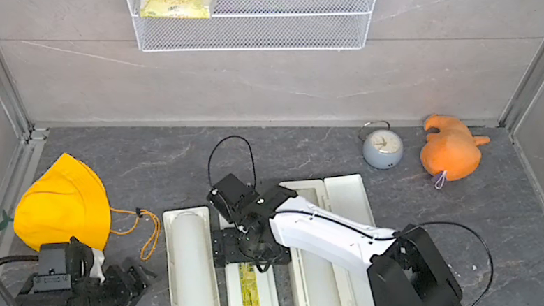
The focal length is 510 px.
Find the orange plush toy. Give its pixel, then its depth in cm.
(452, 151), 107.7 cm
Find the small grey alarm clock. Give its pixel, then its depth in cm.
(382, 147), 113.2 cm
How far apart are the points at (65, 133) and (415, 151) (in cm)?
82.4
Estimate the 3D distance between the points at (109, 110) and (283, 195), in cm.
64.6
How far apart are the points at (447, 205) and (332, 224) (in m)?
0.527
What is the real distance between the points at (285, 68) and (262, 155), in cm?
20.4
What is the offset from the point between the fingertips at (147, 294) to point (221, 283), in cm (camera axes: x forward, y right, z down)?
8.6, 12.3, 0.0
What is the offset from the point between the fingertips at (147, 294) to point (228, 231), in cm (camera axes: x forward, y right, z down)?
3.2, 13.9, -10.5
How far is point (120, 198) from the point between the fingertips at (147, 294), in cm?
28.6
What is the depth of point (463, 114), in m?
1.252
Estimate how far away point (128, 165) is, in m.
1.161
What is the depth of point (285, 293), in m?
0.955
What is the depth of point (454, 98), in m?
1.208
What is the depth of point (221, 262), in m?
0.915
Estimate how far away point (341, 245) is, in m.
0.635
